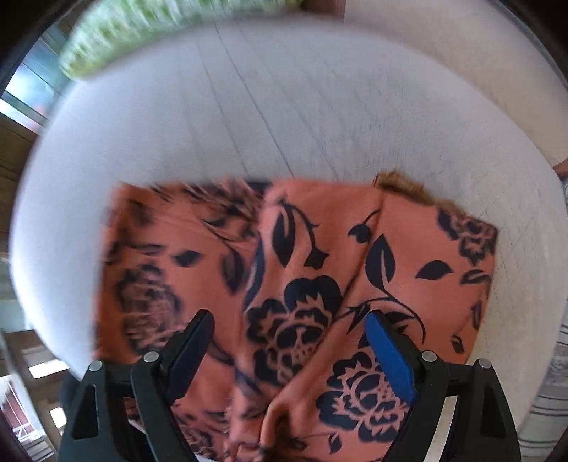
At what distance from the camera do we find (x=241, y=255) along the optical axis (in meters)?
0.15

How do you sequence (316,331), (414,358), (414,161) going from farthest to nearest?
(414,161), (316,331), (414,358)

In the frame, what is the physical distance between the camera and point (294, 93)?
0.20 metres

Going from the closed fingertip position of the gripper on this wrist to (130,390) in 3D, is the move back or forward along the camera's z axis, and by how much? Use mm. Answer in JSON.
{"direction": "back", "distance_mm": 77}

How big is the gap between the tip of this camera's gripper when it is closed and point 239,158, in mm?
141

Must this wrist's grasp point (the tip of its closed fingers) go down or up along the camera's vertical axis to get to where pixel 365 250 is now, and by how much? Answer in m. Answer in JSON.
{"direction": "up", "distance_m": 0.036}

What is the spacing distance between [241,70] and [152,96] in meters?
0.14

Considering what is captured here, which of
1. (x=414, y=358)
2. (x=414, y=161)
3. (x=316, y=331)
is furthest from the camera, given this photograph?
(x=414, y=161)

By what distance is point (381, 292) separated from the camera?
0.13 m

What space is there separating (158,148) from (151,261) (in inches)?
5.23

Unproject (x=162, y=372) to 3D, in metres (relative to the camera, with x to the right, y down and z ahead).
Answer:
(-0.046, 0.045, 0.062)

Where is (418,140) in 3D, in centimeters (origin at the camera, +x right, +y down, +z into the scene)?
(14.4, -12.0, 18.9)

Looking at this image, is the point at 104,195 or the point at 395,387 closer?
the point at 395,387

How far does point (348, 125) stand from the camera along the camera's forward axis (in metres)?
0.19

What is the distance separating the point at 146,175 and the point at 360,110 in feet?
0.78

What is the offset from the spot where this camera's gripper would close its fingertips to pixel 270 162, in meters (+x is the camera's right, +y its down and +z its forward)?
(-0.017, -0.114, 0.055)

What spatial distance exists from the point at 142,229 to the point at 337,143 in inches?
7.59

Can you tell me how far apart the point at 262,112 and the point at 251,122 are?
0.057ft

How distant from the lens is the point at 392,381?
7.5cm

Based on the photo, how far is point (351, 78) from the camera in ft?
0.66

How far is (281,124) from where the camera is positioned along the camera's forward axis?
0.19 metres

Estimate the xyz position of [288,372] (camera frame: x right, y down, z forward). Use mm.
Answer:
(0, 78, 125)

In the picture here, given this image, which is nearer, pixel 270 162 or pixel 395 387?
pixel 395 387

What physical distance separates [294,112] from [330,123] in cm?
3.8

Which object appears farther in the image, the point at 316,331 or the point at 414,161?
the point at 414,161

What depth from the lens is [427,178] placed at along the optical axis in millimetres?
181

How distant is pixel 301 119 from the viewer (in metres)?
0.19
